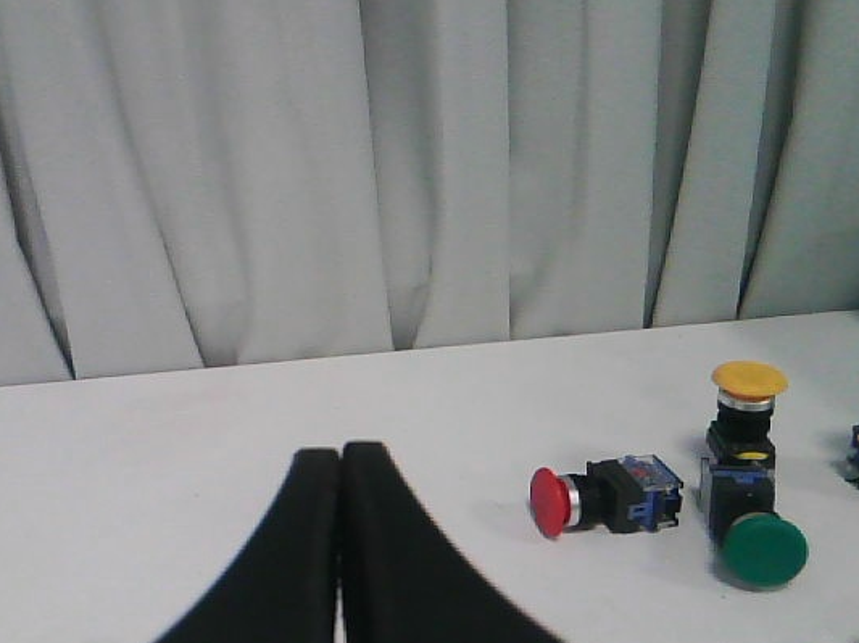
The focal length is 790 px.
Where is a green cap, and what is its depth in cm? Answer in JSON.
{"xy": [766, 551], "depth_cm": 38.3}
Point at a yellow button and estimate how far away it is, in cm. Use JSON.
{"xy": [750, 379], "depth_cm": 44.0}
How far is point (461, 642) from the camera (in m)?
0.070
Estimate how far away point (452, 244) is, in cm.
62.9
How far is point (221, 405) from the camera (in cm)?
61.3
